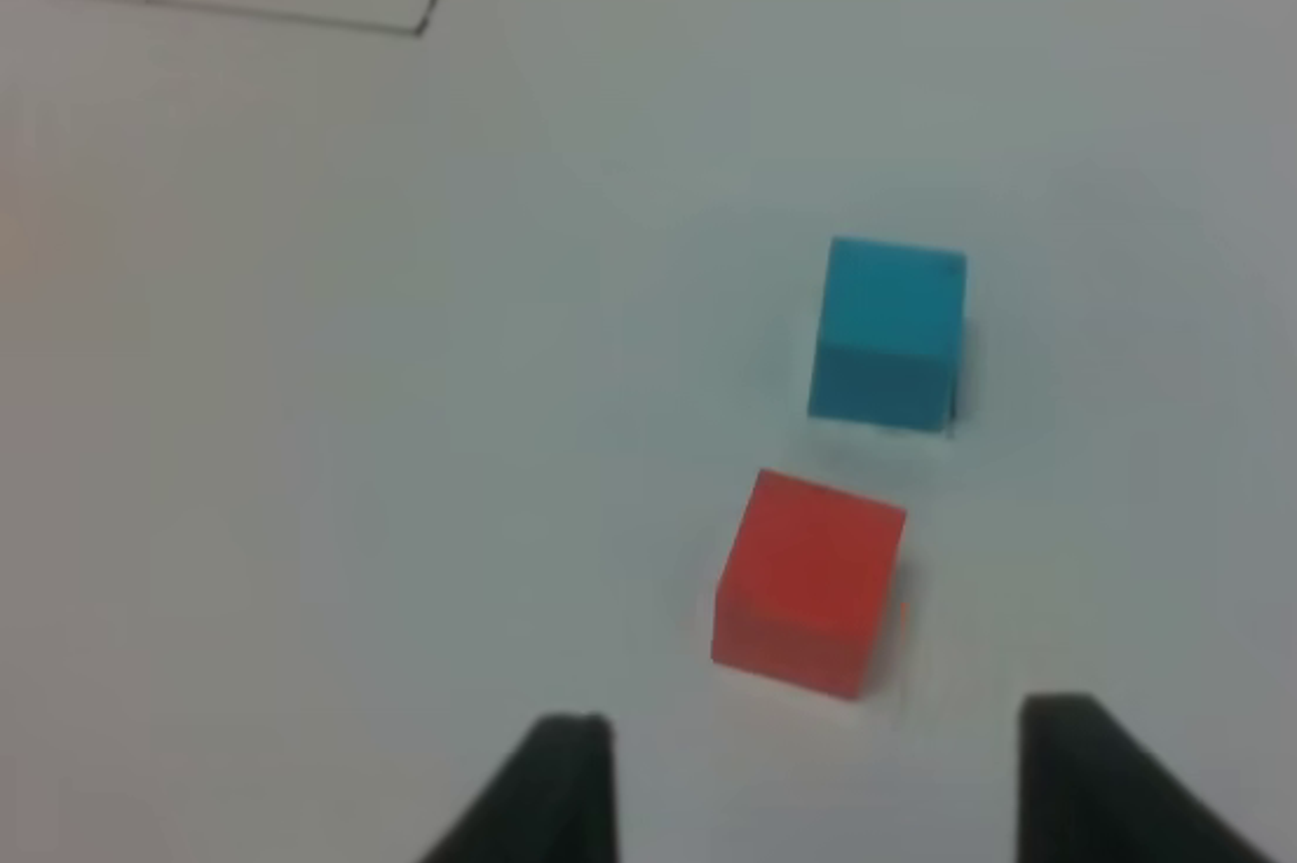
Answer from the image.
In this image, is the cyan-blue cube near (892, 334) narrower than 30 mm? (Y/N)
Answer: N
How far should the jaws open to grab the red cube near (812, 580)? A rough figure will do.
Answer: 41 mm
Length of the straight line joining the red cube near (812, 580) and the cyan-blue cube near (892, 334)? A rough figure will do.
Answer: 82 mm
